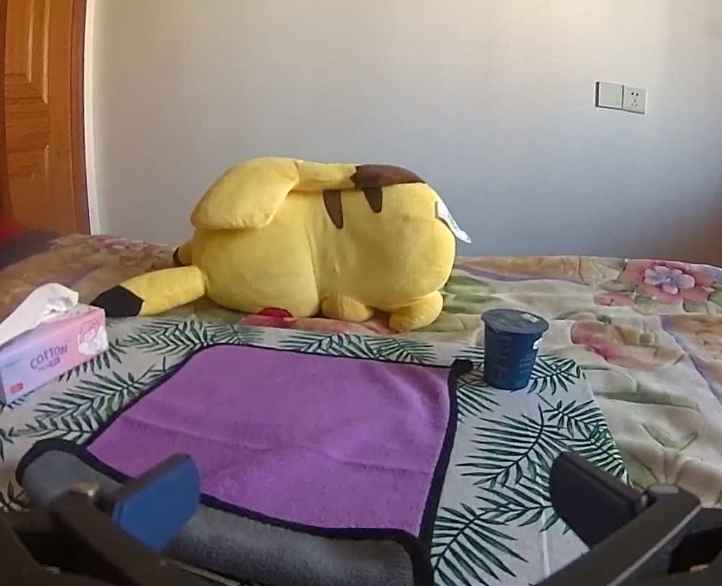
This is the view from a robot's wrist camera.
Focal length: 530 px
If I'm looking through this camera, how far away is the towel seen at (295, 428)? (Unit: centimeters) About 42cm.
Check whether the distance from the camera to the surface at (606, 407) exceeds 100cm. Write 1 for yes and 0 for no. 0
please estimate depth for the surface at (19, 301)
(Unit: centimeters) About 69cm.
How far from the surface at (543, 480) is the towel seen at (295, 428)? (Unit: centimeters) About 20cm.
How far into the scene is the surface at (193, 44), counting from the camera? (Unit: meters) About 1.65m.
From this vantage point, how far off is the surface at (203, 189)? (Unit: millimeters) About 1815mm.
